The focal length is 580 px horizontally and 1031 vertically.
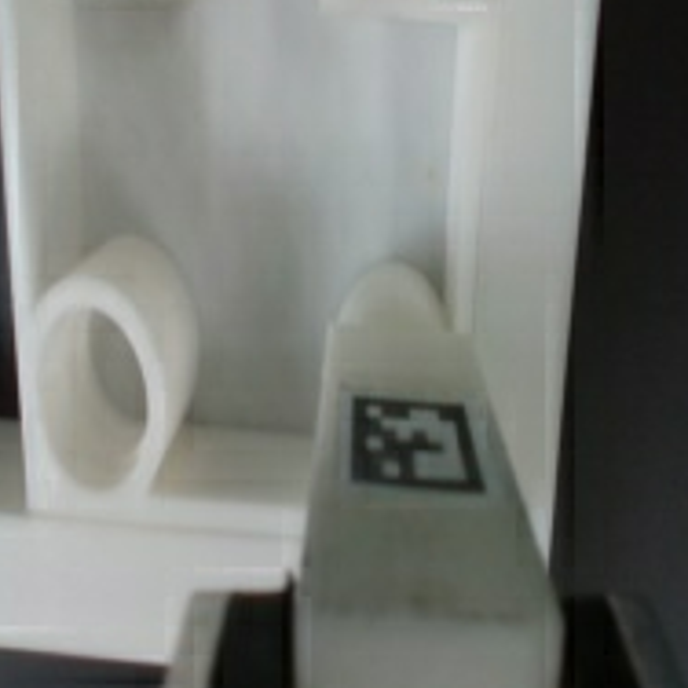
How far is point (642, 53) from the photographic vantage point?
0.479 feet

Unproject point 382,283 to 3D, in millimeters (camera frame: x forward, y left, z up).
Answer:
(157, -10, 9)

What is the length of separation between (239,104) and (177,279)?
0.03 m

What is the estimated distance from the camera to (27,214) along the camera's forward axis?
0.14 metres

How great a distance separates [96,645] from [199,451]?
0.120 feet

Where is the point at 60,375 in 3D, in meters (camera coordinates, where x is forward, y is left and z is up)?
(0.157, 0.074, -0.005)

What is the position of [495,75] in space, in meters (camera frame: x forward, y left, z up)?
(0.125, -0.033, 0.033)

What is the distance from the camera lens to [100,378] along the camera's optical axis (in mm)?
173

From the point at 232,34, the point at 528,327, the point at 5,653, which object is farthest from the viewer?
the point at 5,653

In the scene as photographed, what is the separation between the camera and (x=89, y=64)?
0.16 m

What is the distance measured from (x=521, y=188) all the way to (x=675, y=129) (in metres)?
0.05

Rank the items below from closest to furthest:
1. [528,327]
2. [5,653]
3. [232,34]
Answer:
[528,327]
[232,34]
[5,653]

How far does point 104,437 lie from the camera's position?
0.540 feet

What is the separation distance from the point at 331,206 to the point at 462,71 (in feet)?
0.14

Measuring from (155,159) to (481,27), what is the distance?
92mm

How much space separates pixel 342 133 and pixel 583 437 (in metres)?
0.09

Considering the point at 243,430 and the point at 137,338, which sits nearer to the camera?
the point at 137,338

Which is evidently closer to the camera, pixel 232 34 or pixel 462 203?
pixel 462 203

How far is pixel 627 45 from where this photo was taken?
146 millimetres

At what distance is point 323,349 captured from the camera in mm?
169

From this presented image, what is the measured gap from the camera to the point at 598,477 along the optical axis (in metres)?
0.17

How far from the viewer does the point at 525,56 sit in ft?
0.41

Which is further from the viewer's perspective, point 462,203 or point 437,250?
point 437,250
